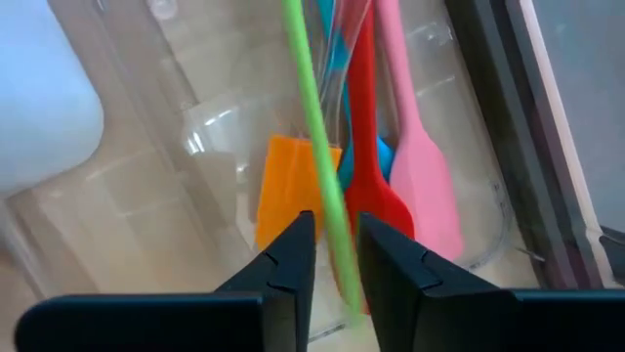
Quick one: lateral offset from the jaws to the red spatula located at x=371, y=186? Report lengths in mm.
16 mm right
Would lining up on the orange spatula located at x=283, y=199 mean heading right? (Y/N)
N
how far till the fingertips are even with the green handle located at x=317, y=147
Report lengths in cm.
3.6 cm
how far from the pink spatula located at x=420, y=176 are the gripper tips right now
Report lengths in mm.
60 mm
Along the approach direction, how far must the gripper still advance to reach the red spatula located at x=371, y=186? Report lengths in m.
0.034 m
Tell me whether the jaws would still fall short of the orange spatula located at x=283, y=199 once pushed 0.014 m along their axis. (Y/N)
Y
